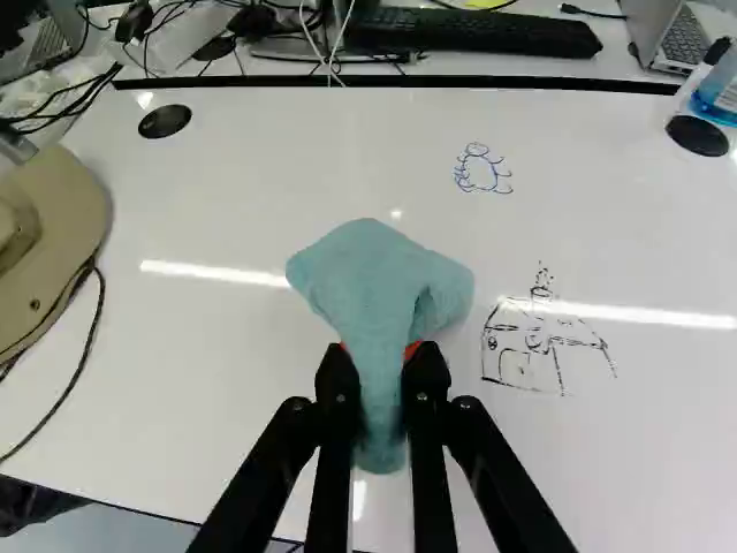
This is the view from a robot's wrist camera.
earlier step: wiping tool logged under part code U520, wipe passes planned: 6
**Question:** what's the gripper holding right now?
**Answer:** cloth

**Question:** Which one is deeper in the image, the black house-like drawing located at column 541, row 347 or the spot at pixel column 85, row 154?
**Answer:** That's the spot at pixel column 85, row 154.

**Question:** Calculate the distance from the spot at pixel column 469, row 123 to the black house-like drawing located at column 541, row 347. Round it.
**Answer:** ~13 inches

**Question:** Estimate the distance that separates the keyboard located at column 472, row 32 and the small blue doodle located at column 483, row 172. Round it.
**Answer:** 12 inches or so.

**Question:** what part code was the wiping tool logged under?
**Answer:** the wiping tool was logged under part code U520.

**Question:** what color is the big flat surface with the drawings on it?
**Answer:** white

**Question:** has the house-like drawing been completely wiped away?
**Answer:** no

